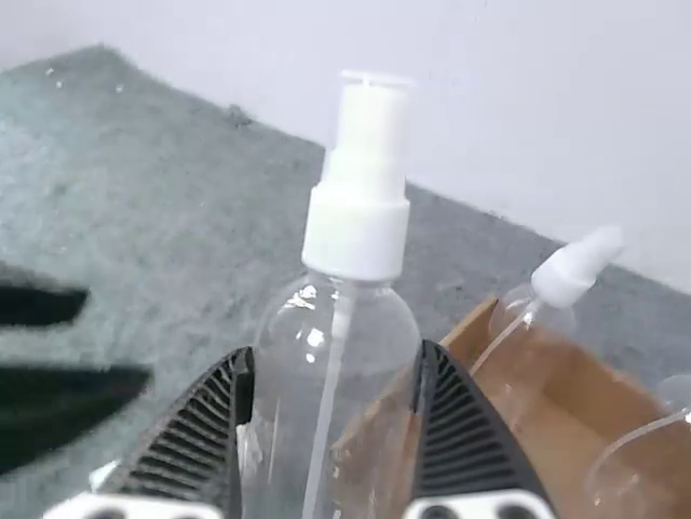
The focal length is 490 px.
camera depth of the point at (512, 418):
11.7 in
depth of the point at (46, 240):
15.0 in
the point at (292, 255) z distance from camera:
15.7 in
